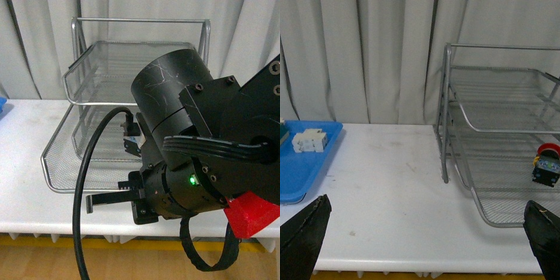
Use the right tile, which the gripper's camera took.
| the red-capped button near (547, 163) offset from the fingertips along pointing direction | 237 millimetres. |
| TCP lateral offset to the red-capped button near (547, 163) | Right by 223 millimetres. |
